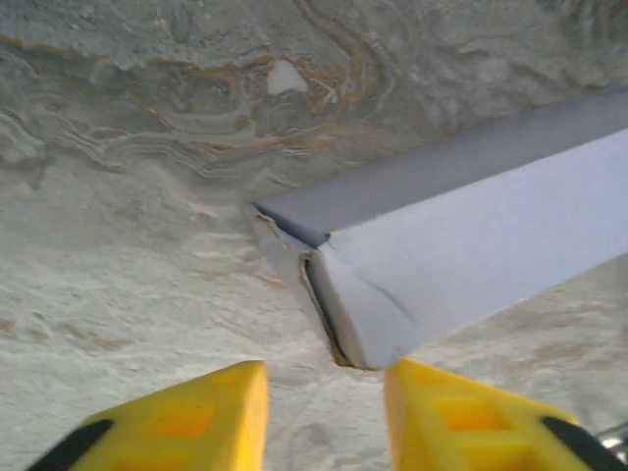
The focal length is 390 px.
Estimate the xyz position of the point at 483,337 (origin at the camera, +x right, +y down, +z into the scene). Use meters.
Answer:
(0.114, 0.070, 0.265)

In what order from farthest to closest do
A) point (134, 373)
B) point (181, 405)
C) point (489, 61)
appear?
point (489, 61) → point (134, 373) → point (181, 405)

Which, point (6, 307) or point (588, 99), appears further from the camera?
point (588, 99)

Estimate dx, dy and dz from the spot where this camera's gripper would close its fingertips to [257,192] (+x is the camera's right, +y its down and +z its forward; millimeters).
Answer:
(-35, -59, 118)

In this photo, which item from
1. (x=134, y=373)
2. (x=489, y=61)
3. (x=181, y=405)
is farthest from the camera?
(x=489, y=61)

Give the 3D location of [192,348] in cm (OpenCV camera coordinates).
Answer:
(-7.0, 6.2, 21.2)

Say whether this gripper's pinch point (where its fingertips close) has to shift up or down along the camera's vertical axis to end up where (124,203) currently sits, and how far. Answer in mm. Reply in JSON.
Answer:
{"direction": "up", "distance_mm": 51}

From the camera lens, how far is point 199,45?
0.633 ft

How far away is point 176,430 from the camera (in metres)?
0.073

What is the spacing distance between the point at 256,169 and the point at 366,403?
0.162m

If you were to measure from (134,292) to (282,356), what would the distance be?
0.293 ft

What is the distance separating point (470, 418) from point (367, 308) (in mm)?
29

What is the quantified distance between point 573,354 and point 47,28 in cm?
38.6

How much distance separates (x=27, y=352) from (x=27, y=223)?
0.214 feet

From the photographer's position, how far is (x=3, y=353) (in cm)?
18.7

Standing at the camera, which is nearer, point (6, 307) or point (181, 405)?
point (181, 405)

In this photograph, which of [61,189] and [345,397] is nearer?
[61,189]

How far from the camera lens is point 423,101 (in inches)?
9.05

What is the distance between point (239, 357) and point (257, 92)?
147 millimetres

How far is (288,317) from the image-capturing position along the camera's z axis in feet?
0.739

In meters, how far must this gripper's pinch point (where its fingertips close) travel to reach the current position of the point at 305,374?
0.148

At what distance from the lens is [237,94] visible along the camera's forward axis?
0.660ft

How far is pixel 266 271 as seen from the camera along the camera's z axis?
0.715 ft

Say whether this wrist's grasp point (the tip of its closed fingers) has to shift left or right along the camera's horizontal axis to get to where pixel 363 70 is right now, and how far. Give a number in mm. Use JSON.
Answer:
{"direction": "right", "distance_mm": 24}

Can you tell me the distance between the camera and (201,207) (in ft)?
0.669

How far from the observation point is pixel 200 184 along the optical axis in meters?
0.202

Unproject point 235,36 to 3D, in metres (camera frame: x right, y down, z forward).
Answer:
(-0.043, -0.103, 0.197)
